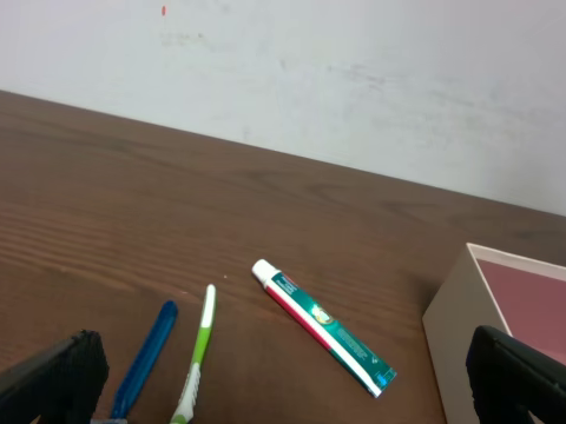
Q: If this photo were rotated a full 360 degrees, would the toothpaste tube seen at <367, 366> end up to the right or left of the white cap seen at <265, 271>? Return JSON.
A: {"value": "right"}
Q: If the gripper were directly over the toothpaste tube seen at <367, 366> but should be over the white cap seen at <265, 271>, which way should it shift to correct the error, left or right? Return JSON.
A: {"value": "left"}
